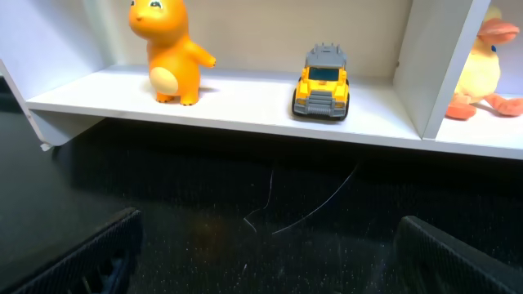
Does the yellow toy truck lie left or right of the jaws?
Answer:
Right
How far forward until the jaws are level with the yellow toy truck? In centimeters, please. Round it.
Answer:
21 cm
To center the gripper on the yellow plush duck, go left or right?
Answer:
Right
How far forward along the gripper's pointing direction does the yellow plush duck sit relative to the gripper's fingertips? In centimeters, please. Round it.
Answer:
24 cm
